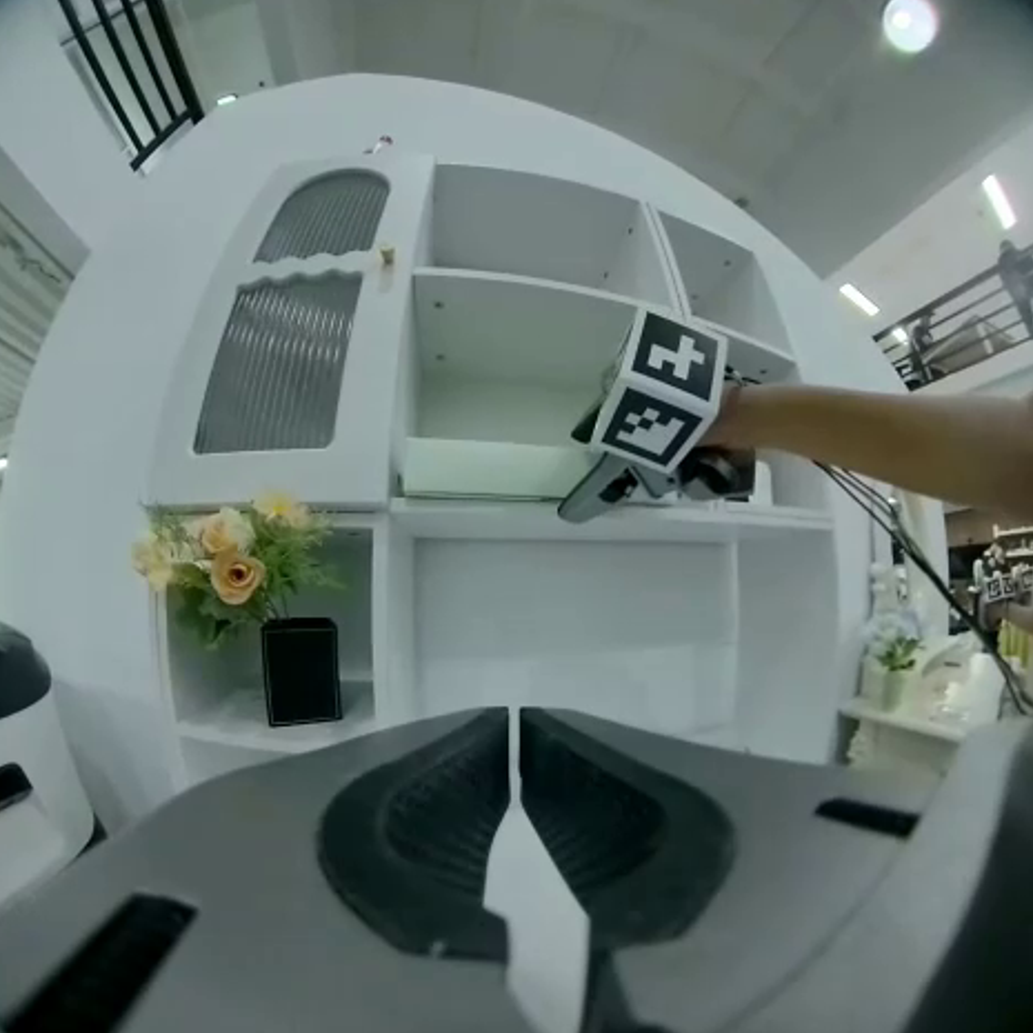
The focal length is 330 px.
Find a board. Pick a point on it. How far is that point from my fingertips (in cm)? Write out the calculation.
Where the fingertips would meet: pixel (529, 691), depth ≈ 11.0 cm
Board: pixel (472, 467), depth ≈ 33.6 cm
Ahead = object depth − fingertip depth = 33.6 − 11.0 = 22.6 cm
Right of the fingertips ≈ -4.3 cm
Down from the fingertips ≈ -12.5 cm
Distance = √(ahead² + right² + down²) = √(22.6² + (-4.3)² + (-12.5)²) = 26.2 cm
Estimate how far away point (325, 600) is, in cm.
50.8
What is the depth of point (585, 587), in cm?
61.4
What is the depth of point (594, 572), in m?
0.620
